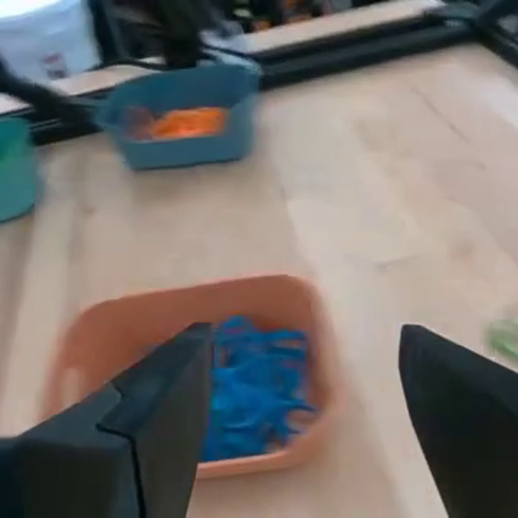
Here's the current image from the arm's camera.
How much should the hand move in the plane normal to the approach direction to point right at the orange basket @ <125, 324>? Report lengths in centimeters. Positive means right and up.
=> [-9.9, -8.6]
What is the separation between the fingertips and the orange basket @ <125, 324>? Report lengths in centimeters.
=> 21.2
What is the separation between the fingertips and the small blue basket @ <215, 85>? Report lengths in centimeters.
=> 44.4
